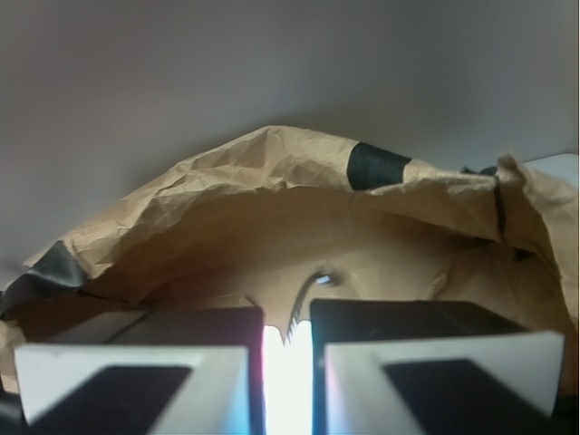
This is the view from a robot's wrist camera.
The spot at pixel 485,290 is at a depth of 15.6 cm.
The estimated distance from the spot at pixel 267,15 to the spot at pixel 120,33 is 7.0 cm.
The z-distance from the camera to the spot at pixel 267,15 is 13.1 cm.
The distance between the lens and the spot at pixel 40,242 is 24.2 cm.
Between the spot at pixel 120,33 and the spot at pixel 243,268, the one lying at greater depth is the spot at pixel 243,268.
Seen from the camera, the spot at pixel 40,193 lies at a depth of 20.4 cm.
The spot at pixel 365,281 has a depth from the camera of 18.5 cm.
